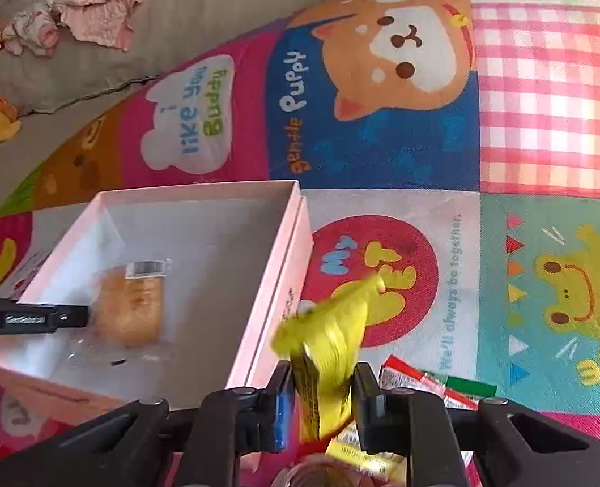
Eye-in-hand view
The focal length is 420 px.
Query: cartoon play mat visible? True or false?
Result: True
